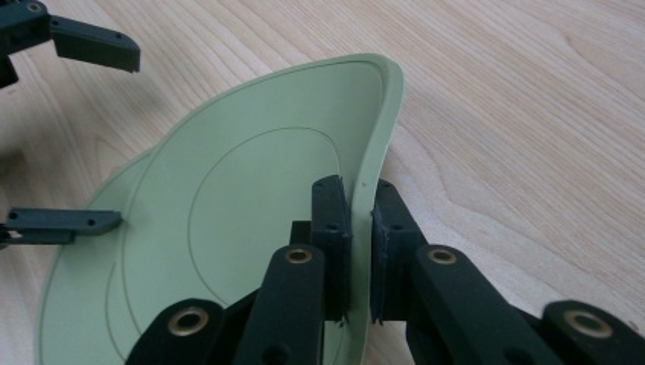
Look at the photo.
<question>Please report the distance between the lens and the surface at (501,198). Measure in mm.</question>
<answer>150 mm</answer>
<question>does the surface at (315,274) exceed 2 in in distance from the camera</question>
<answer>yes</answer>
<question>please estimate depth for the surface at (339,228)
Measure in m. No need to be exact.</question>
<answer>0.08 m</answer>
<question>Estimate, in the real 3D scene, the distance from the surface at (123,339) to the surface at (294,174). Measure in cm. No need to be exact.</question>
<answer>10 cm</answer>
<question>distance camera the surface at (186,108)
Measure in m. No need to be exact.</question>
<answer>0.20 m</answer>
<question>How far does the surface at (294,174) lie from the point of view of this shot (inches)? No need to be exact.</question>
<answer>6 in</answer>
